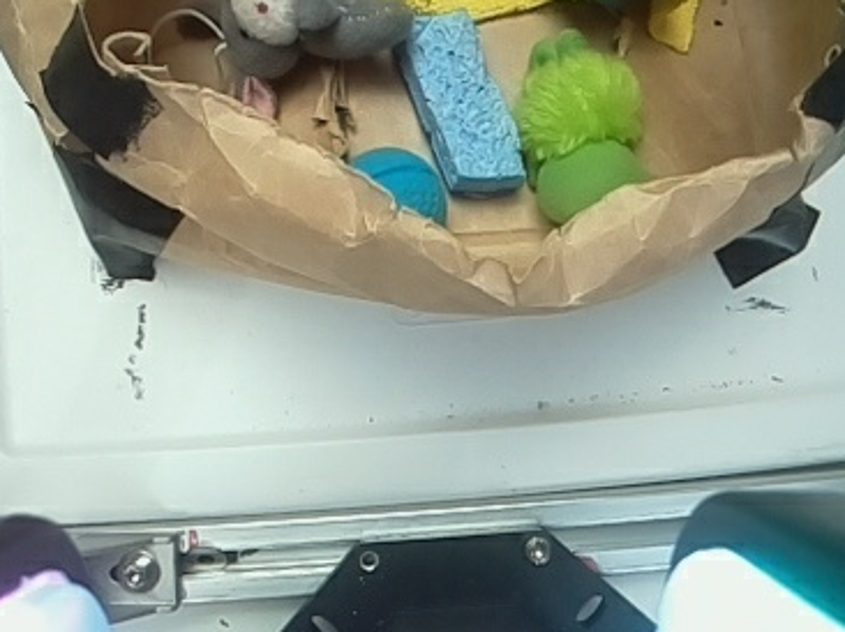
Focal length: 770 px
the light blue sponge at column 462, row 109 size along longest axis (inches): 2.7
the light blue sponge at column 462, row 109 width estimate (inches): 1.2
distance between the blue ball at column 400, row 169 and the light blue sponge at column 462, row 109 (inches): 1.3
